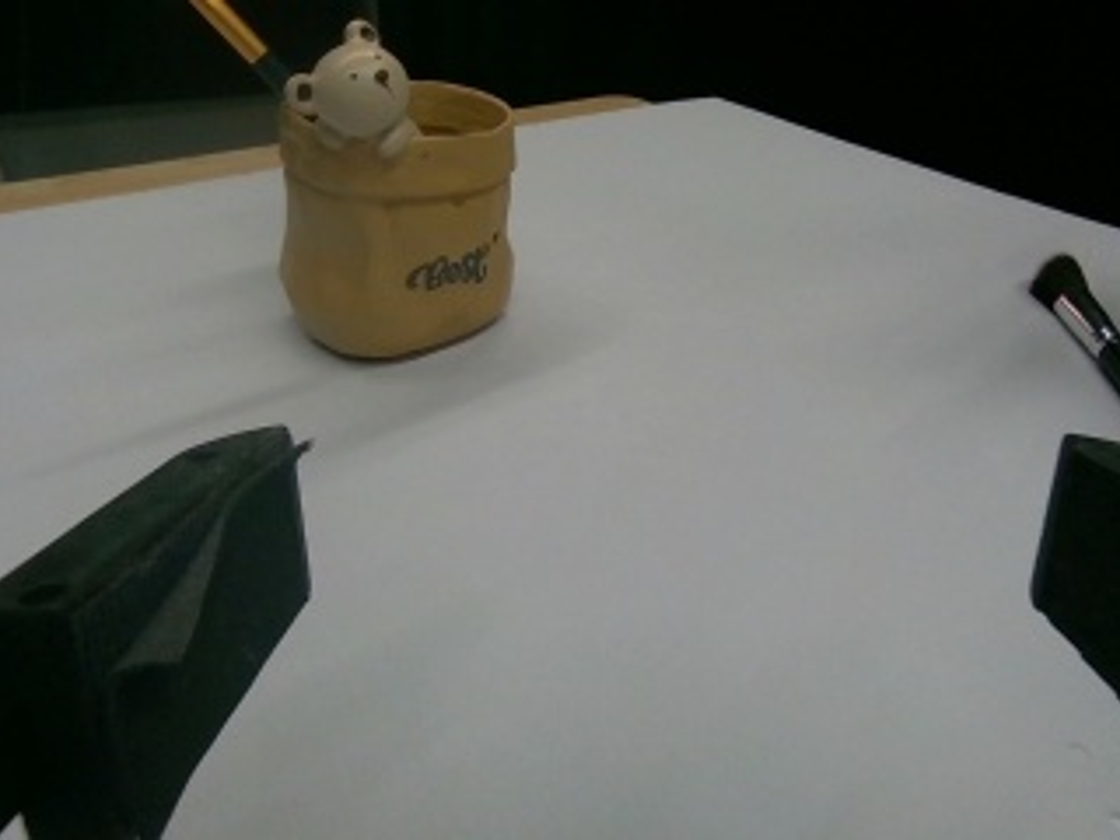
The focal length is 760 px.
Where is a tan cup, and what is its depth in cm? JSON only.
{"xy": [397, 253], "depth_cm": 24.4}
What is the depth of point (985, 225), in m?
0.451
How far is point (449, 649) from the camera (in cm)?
17.7
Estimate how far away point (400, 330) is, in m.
0.260
